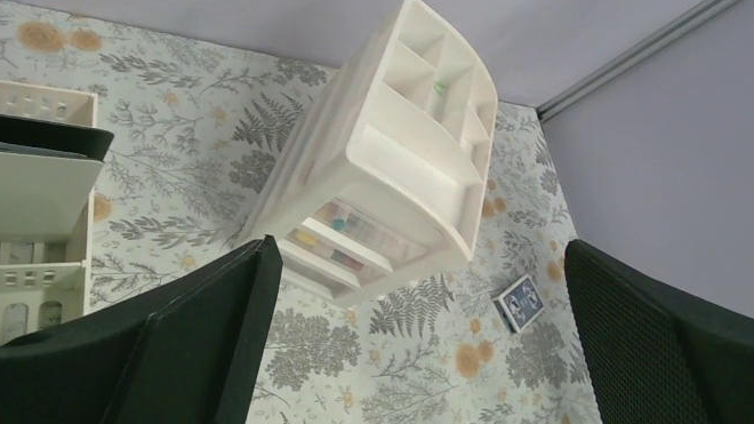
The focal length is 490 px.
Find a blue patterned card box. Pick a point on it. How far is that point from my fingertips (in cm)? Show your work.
Where the fingertips would meet: at (418, 243), depth ≈ 14.9 cm
Blue patterned card box: at (519, 304), depth ≈ 78.8 cm
Forward = object depth - fingertip depth = 78.8 - 14.9 = 63.9 cm
Right of the fingertips ≈ 15.1 cm
Down from the fingertips ≈ 17.9 cm
Distance = sqrt(forward^2 + right^2 + down^2) = sqrt(63.9^2 + 15.1^2 + 17.9^2) = 68.1 cm
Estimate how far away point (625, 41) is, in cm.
93.7
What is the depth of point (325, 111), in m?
0.51
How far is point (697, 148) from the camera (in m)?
0.89
